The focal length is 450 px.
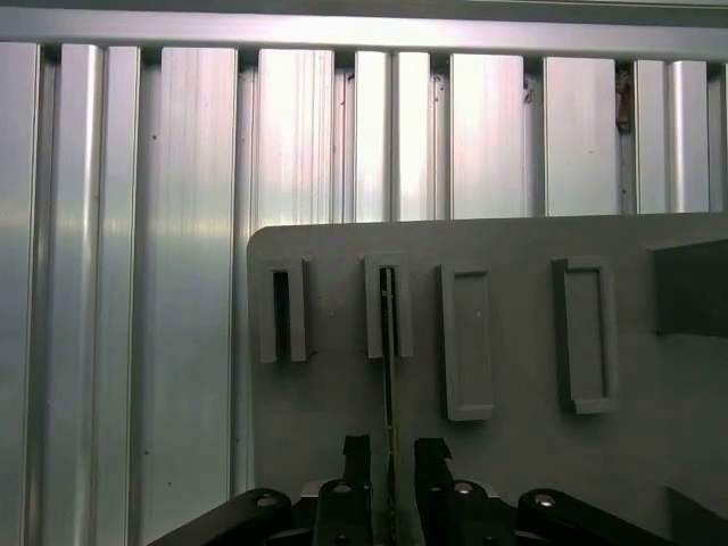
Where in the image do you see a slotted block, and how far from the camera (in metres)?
[373, 307], 0.157 metres

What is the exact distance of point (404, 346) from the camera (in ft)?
0.501

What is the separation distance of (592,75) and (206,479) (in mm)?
230

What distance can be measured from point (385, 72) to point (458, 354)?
4.68 inches

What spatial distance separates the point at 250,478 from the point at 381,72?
0.174 meters

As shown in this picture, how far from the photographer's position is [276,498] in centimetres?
10.4

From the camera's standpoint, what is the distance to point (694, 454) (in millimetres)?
176

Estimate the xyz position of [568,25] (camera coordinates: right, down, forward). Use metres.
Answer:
(0.088, -0.108, 0.189)

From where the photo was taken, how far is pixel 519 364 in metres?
0.174

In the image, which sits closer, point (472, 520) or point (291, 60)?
point (472, 520)

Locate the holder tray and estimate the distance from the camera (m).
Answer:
(330,410), 0.172 m

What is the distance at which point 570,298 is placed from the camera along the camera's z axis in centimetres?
16.9

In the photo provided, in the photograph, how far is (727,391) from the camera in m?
0.178

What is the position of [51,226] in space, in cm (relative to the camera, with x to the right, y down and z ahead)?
(-12.6, -2.1, 18.0)

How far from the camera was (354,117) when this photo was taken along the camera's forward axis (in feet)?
0.612

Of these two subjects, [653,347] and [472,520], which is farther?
[653,347]

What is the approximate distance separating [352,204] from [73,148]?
0.379 feet

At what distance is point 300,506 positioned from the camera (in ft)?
0.346
